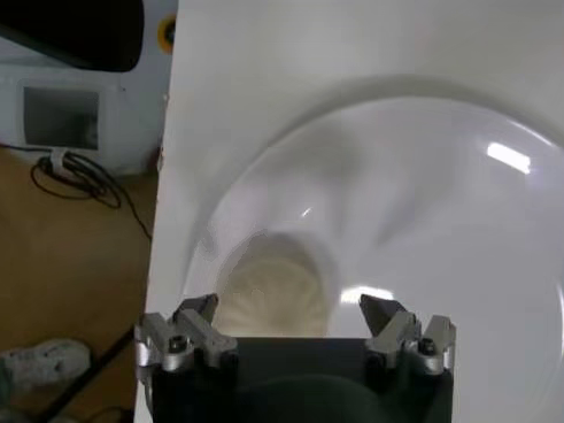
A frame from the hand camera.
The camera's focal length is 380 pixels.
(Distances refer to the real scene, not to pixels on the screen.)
Input: Please compute the straight-line distance between point (32,335) and point (539,46).
Output: A straight line from point (32,335) to point (539,46) would be 1272mm long.
Input: Please compute the straight-line distance between point (259,206) and point (221,147).
Output: A straight line from point (259,206) to point (221,147) would be 56mm long.
Input: Please compute the straight-line distance between point (75,344) and point (447,230).
Output: A straight line from point (75,344) to point (447,230) would be 1080mm long.
Input: Point (32,335) and point (221,147): which of them is farther from the lens?
Output: Comparing how far point (32,335) and point (221,147) are from the camera, the farther is point (32,335).
